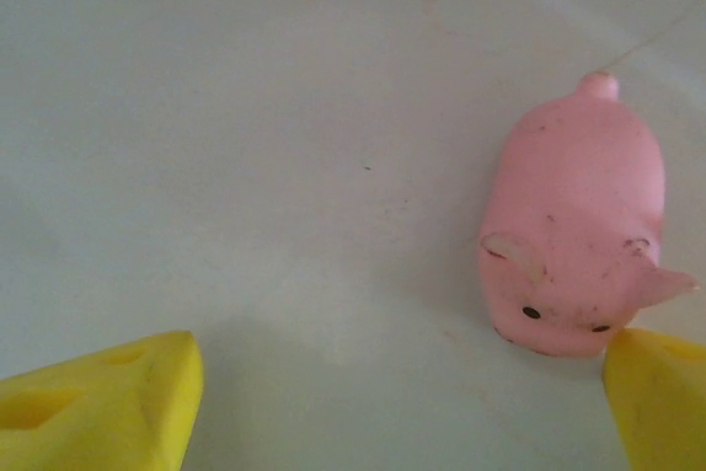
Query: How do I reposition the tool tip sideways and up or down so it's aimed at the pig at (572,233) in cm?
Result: Right 2.7 cm, up 3.0 cm
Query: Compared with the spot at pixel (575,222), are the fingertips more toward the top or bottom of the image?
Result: Bottom
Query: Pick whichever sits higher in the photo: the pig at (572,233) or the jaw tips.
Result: The pig at (572,233)
